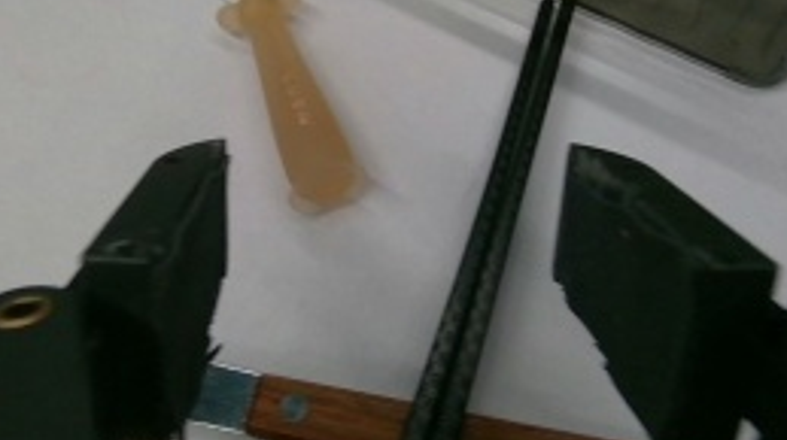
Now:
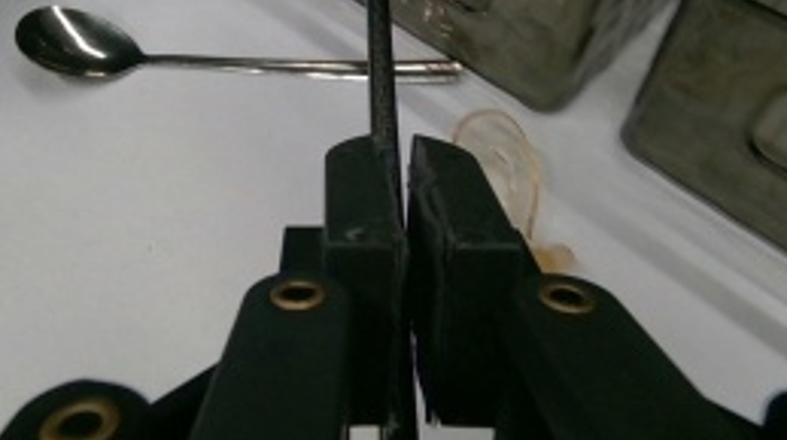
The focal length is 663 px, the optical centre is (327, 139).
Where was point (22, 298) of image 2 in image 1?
out of view
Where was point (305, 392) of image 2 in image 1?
on the gripper
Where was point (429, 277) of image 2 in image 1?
on the gripper
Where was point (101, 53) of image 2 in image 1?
out of view
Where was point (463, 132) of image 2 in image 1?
out of view
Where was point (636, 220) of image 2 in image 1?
out of view
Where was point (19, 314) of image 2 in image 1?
out of view
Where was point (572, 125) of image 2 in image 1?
out of view
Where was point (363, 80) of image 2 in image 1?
out of view
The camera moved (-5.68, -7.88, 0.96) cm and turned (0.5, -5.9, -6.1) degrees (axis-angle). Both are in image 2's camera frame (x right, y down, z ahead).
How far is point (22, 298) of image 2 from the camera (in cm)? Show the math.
In image 1: out of view, so can't triangulate
Depth by eye: about 22.2 cm
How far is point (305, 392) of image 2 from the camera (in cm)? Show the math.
In image 1: it moves with the camera, so can't triangulate
Depth by eye: about 5.3 cm
